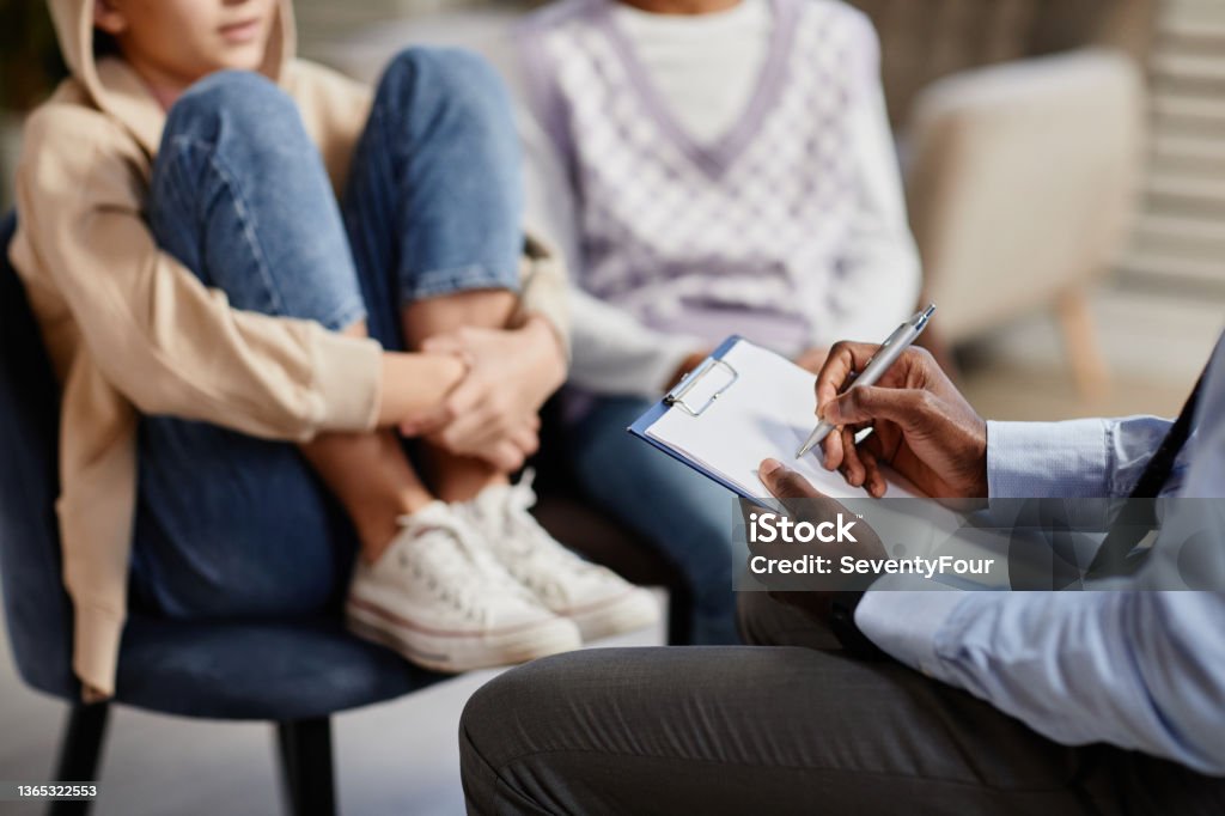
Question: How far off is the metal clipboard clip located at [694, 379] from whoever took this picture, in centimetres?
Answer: 172.9

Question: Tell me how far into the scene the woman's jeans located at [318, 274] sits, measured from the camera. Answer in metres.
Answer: 1.961

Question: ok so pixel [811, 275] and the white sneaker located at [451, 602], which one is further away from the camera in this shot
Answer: pixel [811, 275]

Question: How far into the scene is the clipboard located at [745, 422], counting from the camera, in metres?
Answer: 1.707

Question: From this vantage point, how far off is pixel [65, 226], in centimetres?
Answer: 193.5

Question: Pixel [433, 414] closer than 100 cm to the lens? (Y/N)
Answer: N

